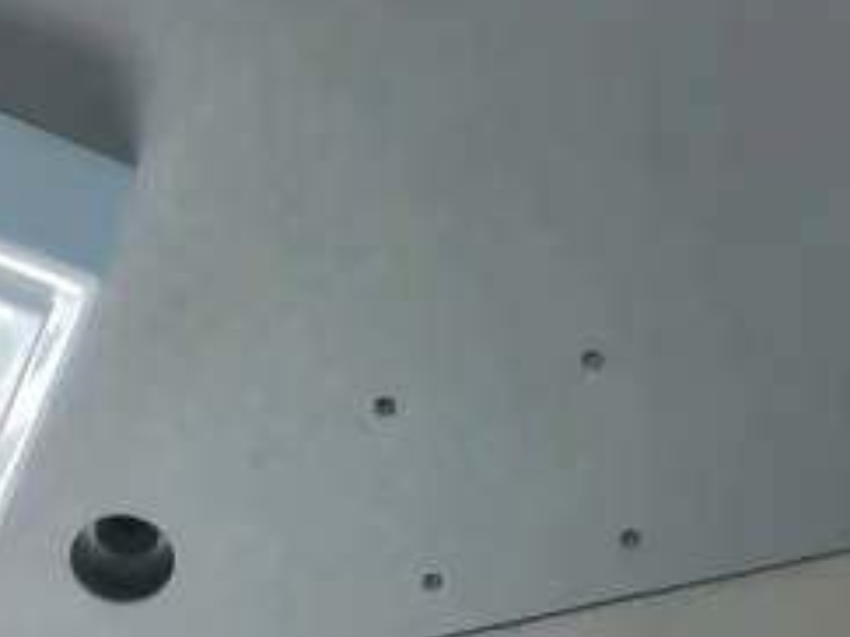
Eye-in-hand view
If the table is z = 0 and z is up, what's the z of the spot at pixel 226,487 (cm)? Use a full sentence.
Measured up from the table, the spot at pixel 226,487 is at 0.0 centimetres.
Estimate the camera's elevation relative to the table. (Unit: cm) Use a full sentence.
The lens's height over the table is 32.1 centimetres.
